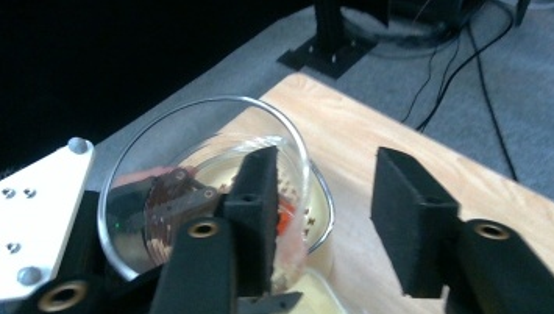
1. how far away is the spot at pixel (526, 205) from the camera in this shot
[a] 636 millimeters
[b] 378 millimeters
b
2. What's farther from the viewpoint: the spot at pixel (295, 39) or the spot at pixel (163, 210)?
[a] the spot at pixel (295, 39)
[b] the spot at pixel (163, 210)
a
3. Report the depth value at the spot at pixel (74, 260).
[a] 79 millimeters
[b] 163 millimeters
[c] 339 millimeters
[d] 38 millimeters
b
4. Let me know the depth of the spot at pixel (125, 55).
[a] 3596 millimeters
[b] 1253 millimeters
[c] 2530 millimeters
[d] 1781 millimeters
b
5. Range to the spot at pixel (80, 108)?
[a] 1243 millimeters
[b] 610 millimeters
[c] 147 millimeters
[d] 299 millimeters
a
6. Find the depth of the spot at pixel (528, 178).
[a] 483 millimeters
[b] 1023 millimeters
b
